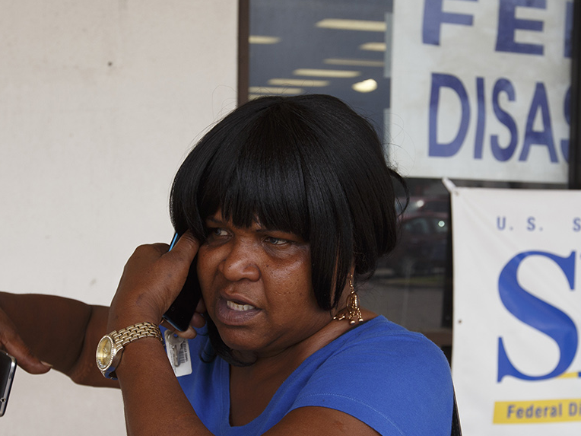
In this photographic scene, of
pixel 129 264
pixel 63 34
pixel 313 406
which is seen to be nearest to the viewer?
pixel 313 406

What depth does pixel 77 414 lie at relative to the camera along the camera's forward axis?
2.83 metres

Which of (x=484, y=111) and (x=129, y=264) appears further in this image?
(x=484, y=111)

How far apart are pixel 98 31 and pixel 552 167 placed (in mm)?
1762

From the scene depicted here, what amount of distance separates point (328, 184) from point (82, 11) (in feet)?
6.51

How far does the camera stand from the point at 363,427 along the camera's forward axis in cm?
100

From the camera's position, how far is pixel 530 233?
9.95 feet

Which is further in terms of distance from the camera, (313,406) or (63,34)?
(63,34)

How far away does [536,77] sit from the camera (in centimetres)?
321

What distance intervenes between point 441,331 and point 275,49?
121 cm

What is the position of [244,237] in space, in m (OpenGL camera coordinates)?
(-0.06, -0.03, -1.15)

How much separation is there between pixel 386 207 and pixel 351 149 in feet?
0.36

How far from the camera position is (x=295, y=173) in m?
1.10

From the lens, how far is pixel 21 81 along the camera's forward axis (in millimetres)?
2802

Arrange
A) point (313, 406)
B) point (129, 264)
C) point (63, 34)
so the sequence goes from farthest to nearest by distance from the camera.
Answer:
1. point (63, 34)
2. point (129, 264)
3. point (313, 406)

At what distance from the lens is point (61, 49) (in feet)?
9.26

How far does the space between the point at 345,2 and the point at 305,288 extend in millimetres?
2130

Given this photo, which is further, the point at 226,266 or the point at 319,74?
the point at 319,74

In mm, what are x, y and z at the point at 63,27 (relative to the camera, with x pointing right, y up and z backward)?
(-745, 624, -2823)

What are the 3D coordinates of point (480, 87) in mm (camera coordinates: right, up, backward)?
(725, 495, -3152)

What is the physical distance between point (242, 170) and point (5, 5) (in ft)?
6.50

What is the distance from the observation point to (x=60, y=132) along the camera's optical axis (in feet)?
9.24

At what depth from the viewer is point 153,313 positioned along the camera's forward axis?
1.12m
